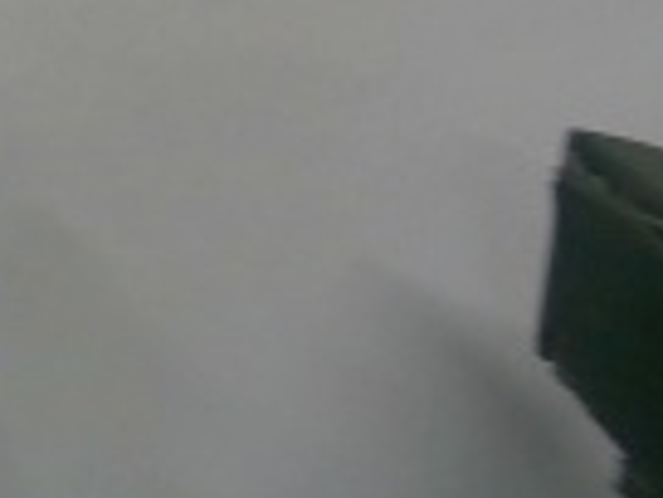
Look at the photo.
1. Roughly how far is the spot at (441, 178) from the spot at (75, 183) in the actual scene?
4.2 centimetres
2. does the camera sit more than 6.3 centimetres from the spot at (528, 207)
yes
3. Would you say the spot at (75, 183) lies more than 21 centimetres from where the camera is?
no
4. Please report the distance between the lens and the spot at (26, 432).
10.5 centimetres
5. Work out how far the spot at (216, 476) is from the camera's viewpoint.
10.8 centimetres
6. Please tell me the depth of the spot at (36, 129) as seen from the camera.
12.1 centimetres
